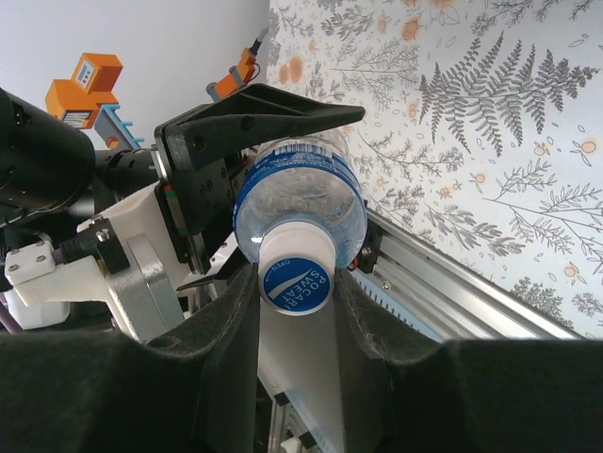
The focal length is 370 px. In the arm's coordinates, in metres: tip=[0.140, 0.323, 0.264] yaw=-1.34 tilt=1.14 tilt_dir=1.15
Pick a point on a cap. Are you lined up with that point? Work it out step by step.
Cap: pixel (296, 250)
Spot straight below the gripper: (595, 204)
Gap right in the picture ≈ 0.011 m, ignoring height (the point only appears left of the landing spot because of the viewpoint)
Gap up in the picture ≈ 0.014 m, ignoring height (the point only appears below the landing spot because of the viewpoint)
Picture right, in the arm's axes = (cos(yaw), sin(yaw)) = (cos(-1.34), sin(-1.34)) = (0.229, -0.973)
Picture up, in the arm's axes = (-sin(yaw), cos(yaw)) = (0.973, 0.229)
Move = gap right × picture right + gap up × picture up = 0.011 × (0.229, -0.973) + 0.014 × (0.973, 0.229) = (0.016, -0.007) m
Target = tip + move = (0.140, 0.323) + (0.016, -0.007) = (0.156, 0.316) m
Length of the move = √(0.016² + (-0.007)²) = 0.017 m
Lined up (within 0.02 m)? 0.017 < 0.02, so yes
